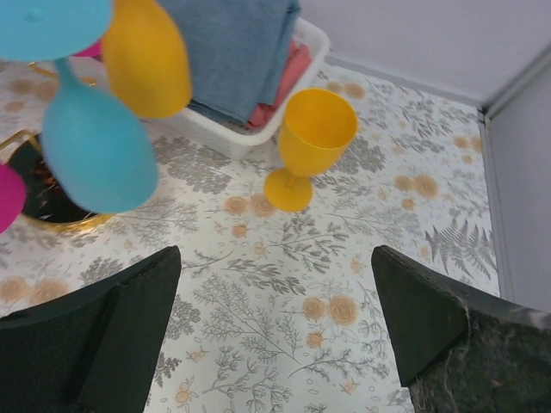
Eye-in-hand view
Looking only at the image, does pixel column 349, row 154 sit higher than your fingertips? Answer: yes
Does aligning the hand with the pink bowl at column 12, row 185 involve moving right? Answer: no
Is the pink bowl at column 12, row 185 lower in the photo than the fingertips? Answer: no
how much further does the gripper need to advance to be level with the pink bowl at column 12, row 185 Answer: about 10.8 centimeters
